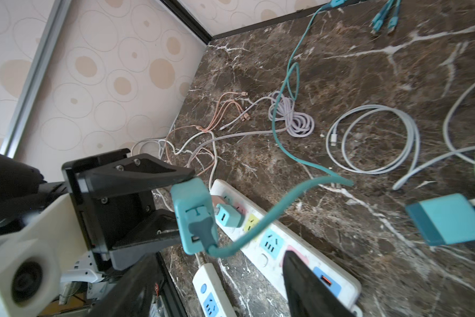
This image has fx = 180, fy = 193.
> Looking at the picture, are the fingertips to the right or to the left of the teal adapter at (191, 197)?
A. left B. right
B
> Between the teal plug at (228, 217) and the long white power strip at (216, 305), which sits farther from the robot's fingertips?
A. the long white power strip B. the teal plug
A
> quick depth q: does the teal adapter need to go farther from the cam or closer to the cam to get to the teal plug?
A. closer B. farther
B
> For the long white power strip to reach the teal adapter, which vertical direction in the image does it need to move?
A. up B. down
A
